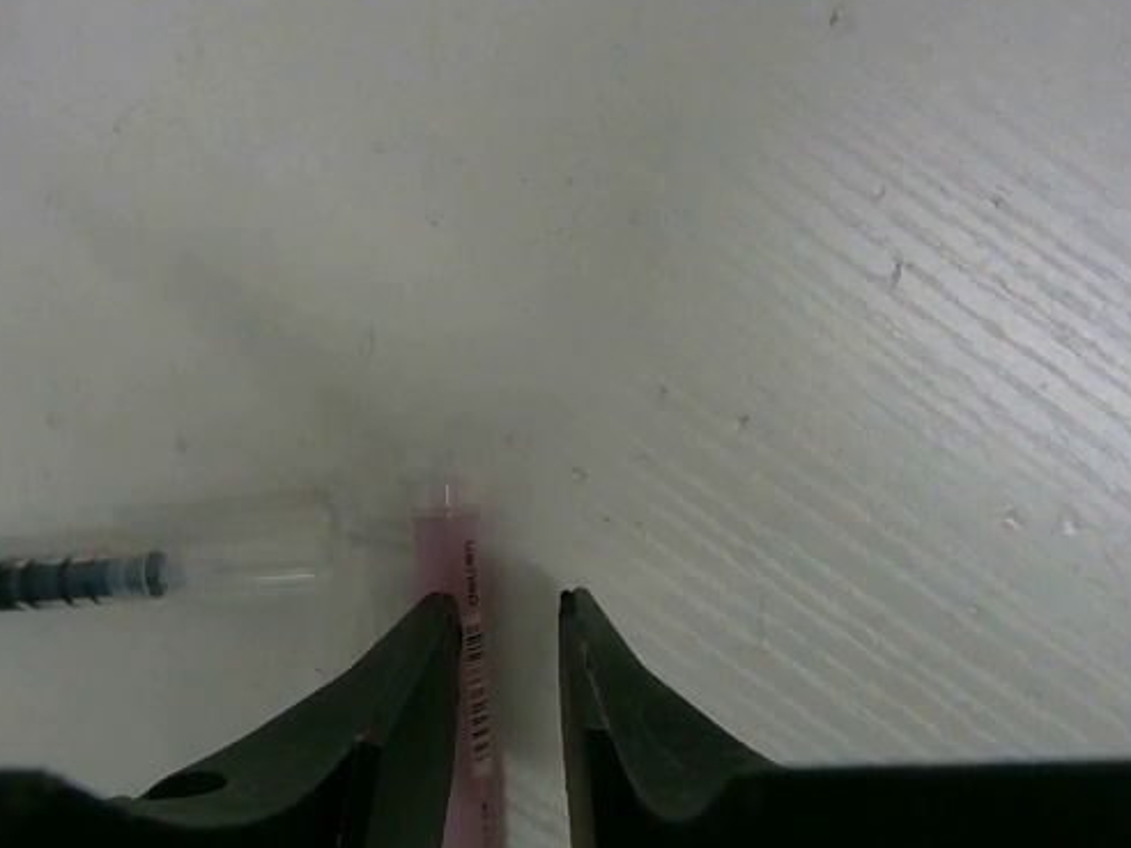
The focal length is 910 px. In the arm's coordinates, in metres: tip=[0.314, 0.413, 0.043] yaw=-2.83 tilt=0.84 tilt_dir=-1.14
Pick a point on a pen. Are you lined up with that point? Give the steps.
Pen: pixel (447, 532)
Going straight down, the gripper lands at: (518, 599)
Offset right in the image ≈ -0.013 m
Offset up in the image ≈ 0.012 m
Image right, in the arm's axes = (cos(yaw), sin(yaw)) = (cos(-2.83), sin(-2.83)) = (-0.952, -0.307)
Image up, in the arm's axes = (-sin(yaw), cos(yaw)) = (0.307, -0.952)
Move = offset right · image right + offset up · image up = -0.013 · (-0.952, -0.307) + 0.012 · (0.307, -0.952) = (0.016, -0.007) m
Target = tip + move = (0.314, 0.413) + (0.016, -0.007) = (0.330, 0.406) m
Length of the move = √(0.016² + (-0.007)²) = 0.017 m
Lined up (within 0.02 m)? 0.017 < 0.02, so yes
